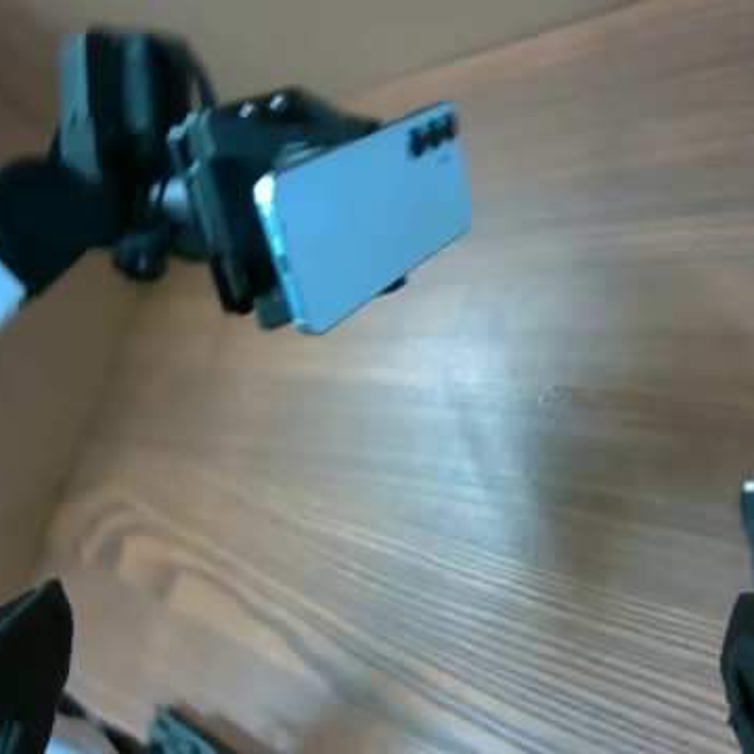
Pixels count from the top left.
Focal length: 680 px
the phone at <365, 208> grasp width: 2.7 inches
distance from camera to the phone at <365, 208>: 12.2 inches
